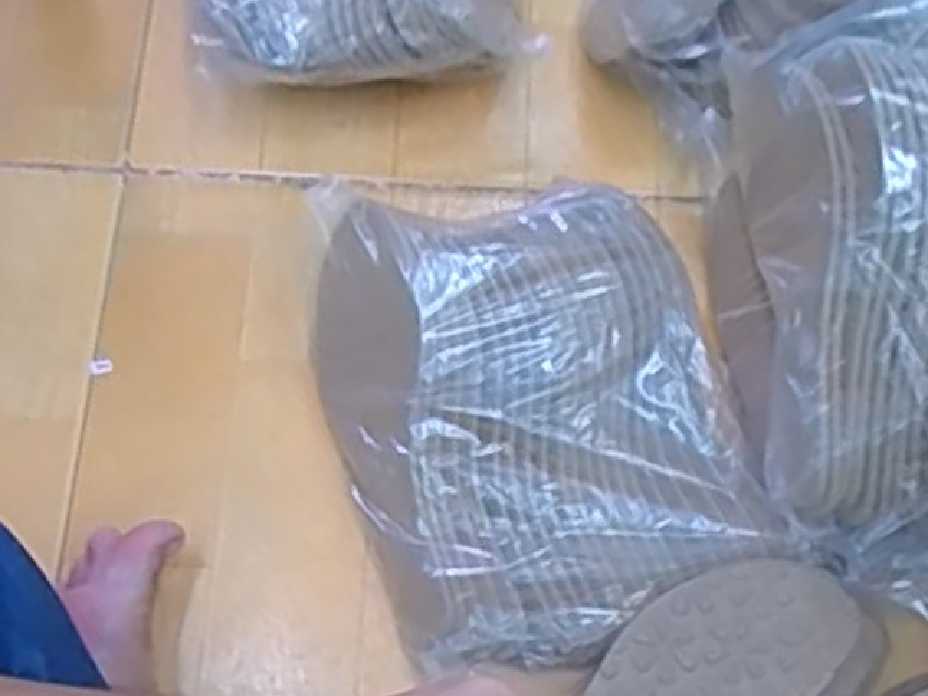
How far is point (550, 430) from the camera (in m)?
0.561
